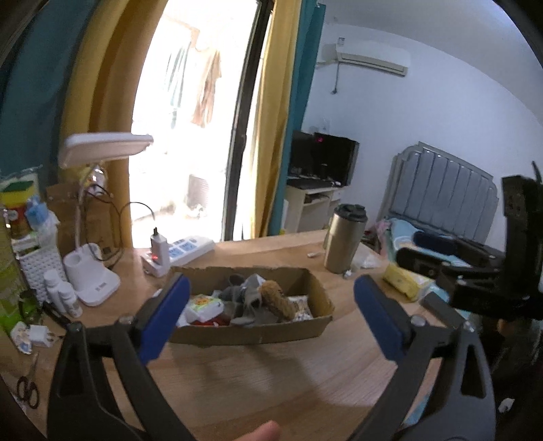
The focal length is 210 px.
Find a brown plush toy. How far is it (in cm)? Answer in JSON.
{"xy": [277, 299], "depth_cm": 28.1}
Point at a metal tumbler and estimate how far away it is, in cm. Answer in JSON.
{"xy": [344, 239], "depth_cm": 46.2}
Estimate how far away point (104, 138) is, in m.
0.162
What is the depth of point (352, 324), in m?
0.343
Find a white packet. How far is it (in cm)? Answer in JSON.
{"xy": [204, 305], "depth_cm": 27.9}
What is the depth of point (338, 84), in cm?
183.7
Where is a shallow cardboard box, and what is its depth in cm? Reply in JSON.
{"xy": [251, 331], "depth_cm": 25.5}
